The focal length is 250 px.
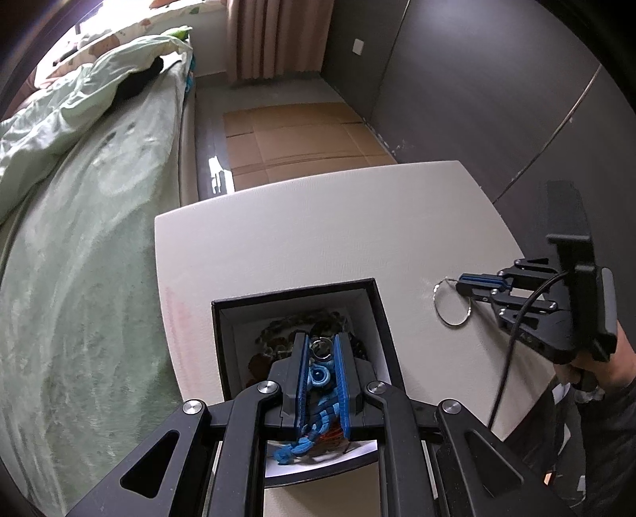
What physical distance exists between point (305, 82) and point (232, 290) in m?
1.604

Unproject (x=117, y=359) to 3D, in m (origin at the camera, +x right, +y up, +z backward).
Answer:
(-0.178, -0.073, -0.152)

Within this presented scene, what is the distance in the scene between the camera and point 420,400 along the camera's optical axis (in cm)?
18.2

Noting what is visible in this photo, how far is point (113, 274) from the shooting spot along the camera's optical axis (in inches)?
7.14

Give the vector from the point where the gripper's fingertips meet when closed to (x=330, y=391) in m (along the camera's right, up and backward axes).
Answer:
(0.007, -0.038, -0.014)

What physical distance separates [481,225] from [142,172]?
1.529 feet

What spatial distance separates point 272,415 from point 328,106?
1.402 metres

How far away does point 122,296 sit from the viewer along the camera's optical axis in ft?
0.579

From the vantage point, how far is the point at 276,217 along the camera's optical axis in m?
0.231

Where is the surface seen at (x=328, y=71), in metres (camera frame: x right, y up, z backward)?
(0.053, 1.306, -1.156)

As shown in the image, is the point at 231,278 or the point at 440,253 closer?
the point at 231,278

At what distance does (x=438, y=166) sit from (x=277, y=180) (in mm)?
638

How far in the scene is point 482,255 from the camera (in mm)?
255

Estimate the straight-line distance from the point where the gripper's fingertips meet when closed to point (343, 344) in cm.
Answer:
2.3

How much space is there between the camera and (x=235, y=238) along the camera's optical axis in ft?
0.708

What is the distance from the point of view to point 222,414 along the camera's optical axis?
0.067m

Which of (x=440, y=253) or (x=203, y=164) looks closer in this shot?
(x=440, y=253)

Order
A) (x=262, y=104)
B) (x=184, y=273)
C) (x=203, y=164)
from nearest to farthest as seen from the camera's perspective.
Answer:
(x=184, y=273), (x=203, y=164), (x=262, y=104)

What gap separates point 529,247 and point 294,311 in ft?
2.301

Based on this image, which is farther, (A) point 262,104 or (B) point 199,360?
(A) point 262,104

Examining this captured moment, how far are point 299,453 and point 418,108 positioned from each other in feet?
3.374

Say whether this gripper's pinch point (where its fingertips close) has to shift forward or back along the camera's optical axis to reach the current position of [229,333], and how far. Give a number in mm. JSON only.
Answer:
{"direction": "forward", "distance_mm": 24}

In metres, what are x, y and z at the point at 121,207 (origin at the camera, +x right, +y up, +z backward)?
(-0.235, 0.082, -0.212)

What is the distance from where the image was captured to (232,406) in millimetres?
67

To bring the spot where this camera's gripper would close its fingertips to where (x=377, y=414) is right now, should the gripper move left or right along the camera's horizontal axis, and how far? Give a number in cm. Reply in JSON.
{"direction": "right", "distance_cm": 1.9}

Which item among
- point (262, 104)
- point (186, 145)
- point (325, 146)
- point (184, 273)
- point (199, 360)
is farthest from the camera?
point (262, 104)

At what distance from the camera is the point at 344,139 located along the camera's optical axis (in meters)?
0.974
